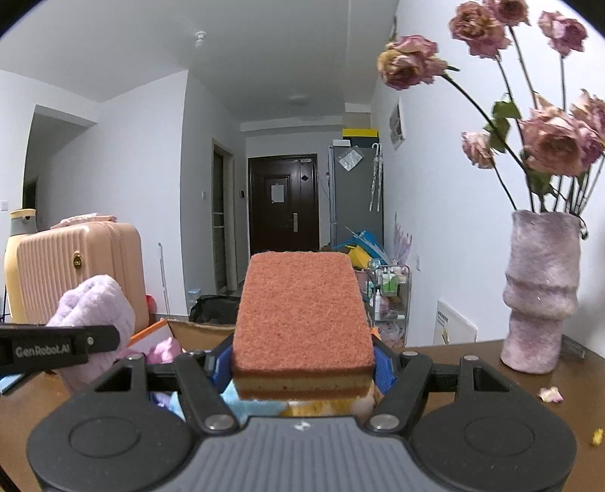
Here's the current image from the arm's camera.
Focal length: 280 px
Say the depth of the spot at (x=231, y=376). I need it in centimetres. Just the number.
11.0
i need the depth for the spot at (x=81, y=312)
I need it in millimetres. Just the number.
149
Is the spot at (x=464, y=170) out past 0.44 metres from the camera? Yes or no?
yes
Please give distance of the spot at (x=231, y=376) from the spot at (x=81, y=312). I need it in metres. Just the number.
0.130
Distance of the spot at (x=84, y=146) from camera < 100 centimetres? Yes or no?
no
